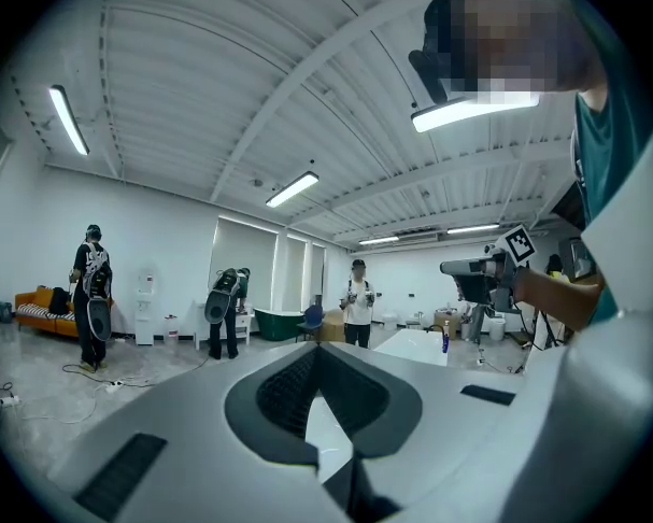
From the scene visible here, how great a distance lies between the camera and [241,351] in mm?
2348

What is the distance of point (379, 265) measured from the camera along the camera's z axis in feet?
17.733

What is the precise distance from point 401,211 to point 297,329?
11.459ft

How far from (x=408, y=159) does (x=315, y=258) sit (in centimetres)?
382.3

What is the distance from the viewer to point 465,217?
276.8cm

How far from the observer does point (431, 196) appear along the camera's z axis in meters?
2.577

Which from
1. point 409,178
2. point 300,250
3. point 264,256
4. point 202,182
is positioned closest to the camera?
point 409,178

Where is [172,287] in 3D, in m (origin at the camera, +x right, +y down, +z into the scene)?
(-2.723, 0.473, 2.206)

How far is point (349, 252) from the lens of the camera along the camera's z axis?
598.1 cm

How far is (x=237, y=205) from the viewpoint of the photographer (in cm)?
299.6

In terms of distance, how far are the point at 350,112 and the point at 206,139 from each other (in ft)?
5.671

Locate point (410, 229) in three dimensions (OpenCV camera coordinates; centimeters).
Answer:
(237.0, -89.4, 428.2)

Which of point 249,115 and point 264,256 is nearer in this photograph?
point 249,115

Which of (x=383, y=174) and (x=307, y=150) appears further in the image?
(x=383, y=174)

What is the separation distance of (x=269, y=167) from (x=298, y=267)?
9.594 feet

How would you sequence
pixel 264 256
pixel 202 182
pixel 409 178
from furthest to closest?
1. pixel 264 256
2. pixel 202 182
3. pixel 409 178

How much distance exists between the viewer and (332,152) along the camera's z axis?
1.832 meters

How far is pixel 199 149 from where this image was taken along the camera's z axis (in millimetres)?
1558

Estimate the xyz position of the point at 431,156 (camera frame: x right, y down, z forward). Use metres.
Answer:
(1.375, -1.357, 1.693)

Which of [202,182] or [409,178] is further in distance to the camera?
[202,182]

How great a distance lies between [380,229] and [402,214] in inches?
31.42

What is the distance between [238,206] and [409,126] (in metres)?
3.199

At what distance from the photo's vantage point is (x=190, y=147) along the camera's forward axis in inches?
59.01
